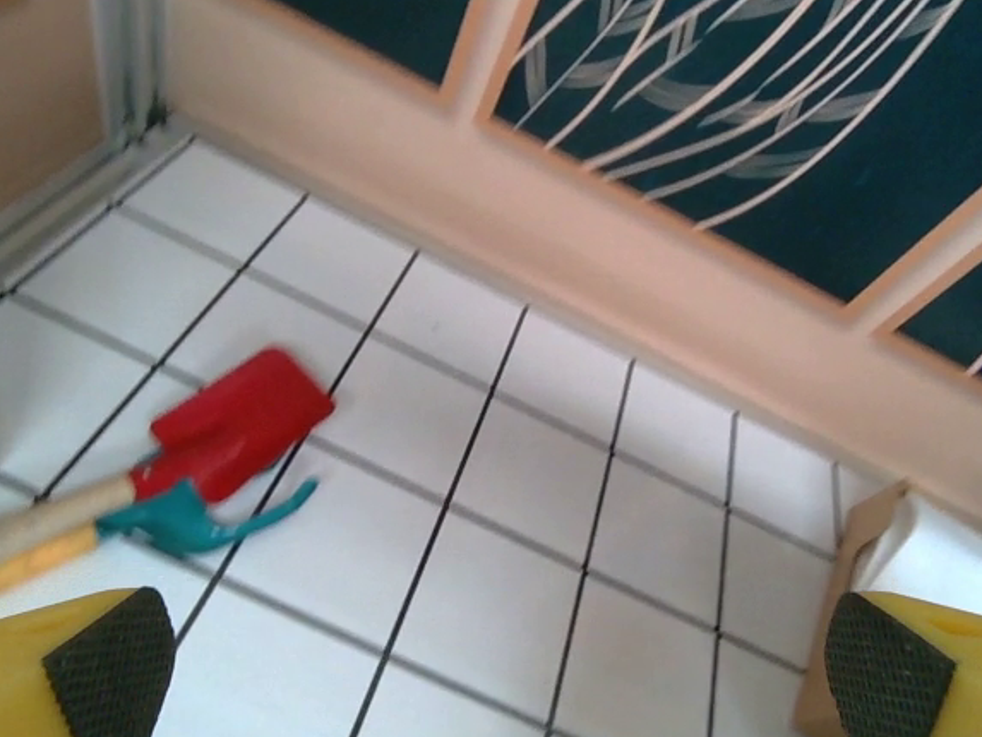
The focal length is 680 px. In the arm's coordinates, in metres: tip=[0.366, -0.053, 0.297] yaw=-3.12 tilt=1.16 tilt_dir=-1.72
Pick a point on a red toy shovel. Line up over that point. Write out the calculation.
Red toy shovel: at (235, 422)
Where the gripper would land: below the picture
Offset right in the picture ~ -0.055 m
Offset up in the picture ~ 0.186 m
Picture right, in the arm's axes = (cos(yaw), sin(yaw)) = (cos(-3.12), sin(-3.12)) = (-1.000, -0.022)
Picture up, in the arm's axes = (-sin(yaw), cos(yaw)) = (0.022, -1.000)
Move = offset right * picture right + offset up * picture up = -0.055 * (-1.000, -0.022) + 0.186 * (0.022, -1.000) = (0.059, -0.185) m
Goal = tip + move = (0.366, -0.053) + (0.059, -0.185) = (0.425, -0.238) m
Distance to move = sqrt(0.059**2 + (-0.185)**2) = 0.194 m
Lined up before the move (within 0.02 m)? 0.194 >= 0.02, so no
